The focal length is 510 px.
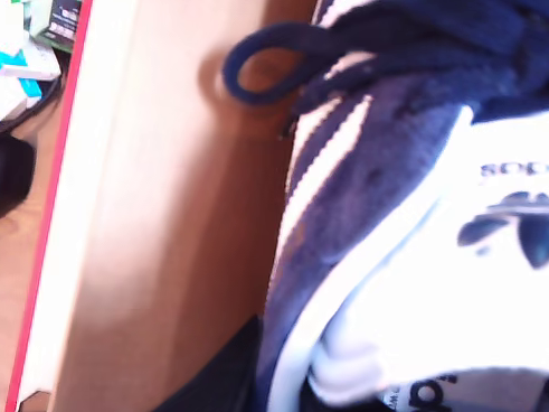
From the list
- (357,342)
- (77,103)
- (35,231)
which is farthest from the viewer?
(35,231)

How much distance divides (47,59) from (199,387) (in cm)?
38.9

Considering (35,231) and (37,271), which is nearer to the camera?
(37,271)

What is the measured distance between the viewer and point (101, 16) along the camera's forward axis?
0.328 meters

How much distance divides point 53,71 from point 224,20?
0.305 meters

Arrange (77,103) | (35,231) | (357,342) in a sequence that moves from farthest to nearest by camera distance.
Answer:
(35,231)
(77,103)
(357,342)

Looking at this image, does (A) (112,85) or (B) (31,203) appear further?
(B) (31,203)

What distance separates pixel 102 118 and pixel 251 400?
285 millimetres

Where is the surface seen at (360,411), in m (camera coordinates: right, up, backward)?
(0.014, -0.034, -0.083)

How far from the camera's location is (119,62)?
1.105 ft

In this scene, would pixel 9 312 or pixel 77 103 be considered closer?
pixel 77 103

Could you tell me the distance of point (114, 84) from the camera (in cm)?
33.7

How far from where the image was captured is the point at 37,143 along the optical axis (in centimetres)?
44.6

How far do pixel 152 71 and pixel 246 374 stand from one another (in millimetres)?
96

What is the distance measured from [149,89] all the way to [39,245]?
22.7 cm

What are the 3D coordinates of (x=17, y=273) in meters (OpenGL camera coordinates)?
(-0.216, -0.057, -0.423)

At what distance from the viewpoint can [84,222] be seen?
34.0 centimetres

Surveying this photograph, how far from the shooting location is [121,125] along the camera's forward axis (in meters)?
0.150

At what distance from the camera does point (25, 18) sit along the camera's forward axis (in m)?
0.393

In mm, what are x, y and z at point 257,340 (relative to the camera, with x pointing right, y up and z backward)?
(-4, -30, -111)

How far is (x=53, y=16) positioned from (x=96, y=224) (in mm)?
289

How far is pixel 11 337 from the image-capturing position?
0.407 m

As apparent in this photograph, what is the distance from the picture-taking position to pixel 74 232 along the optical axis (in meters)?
0.339
